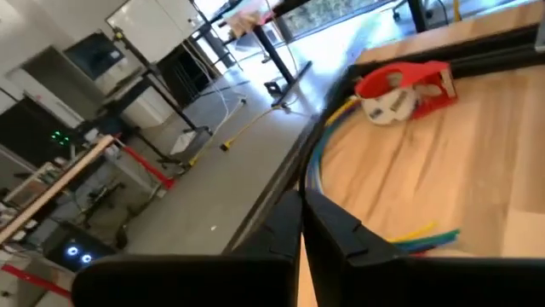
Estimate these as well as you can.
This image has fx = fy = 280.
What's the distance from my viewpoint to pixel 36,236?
roughly 97.4 in
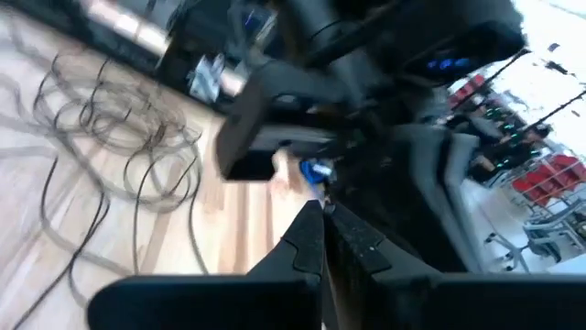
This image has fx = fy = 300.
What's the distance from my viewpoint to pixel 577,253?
roughly 134.9 in
